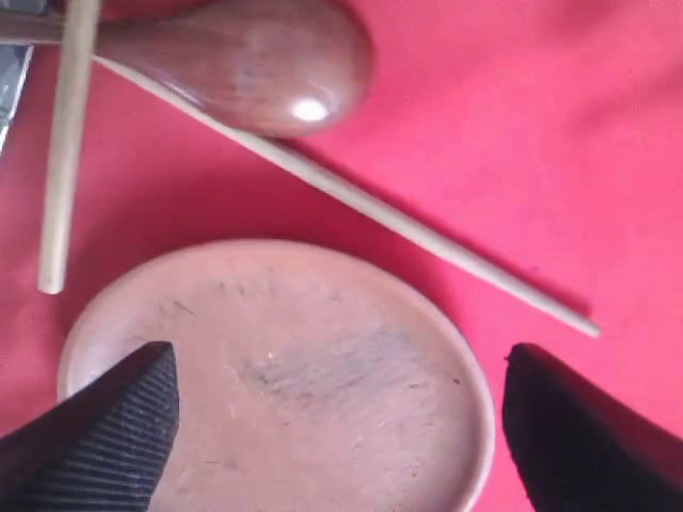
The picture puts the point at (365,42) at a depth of 13.7 centimetres.
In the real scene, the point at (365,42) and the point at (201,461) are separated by 15.8 centimetres, point to point.
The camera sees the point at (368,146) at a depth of 15.0 centimetres.
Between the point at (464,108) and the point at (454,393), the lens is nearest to the point at (464,108).
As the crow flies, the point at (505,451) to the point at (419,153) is 11.3 centimetres.
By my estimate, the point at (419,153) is 15.0 centimetres from the camera.
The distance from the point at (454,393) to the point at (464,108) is 9.1 centimetres.
